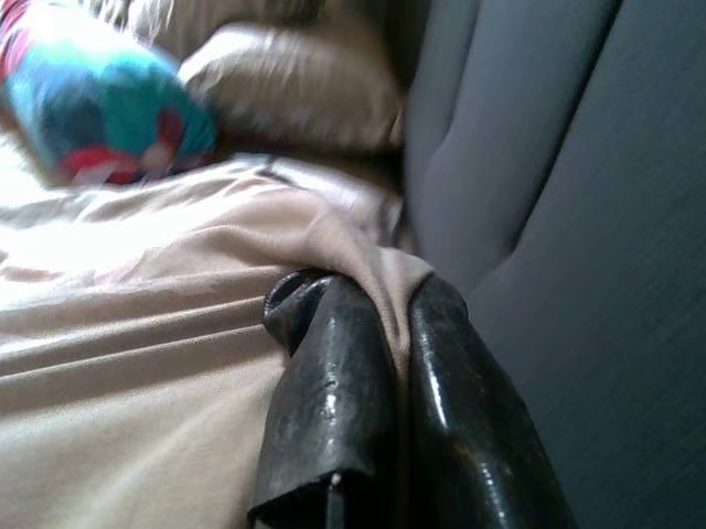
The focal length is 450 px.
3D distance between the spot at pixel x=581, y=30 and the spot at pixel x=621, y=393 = 8.1 in
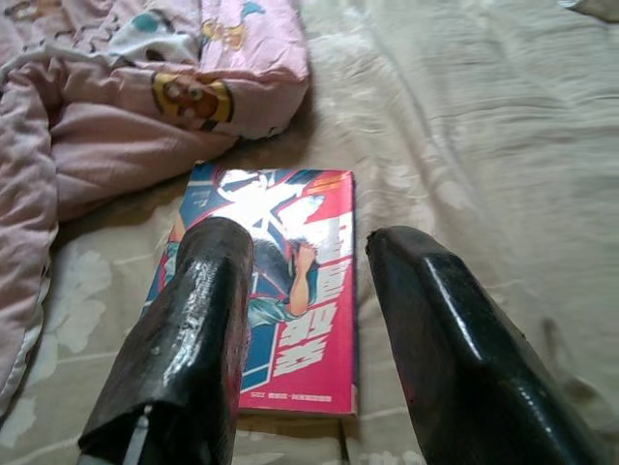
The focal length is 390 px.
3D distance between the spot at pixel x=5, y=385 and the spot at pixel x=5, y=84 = 9.5 in
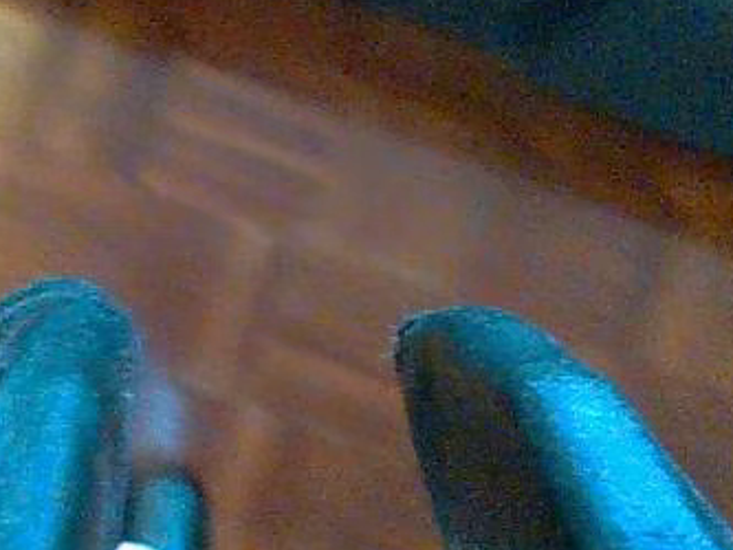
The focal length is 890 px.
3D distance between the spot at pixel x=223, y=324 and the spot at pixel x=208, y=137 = 5.9 in
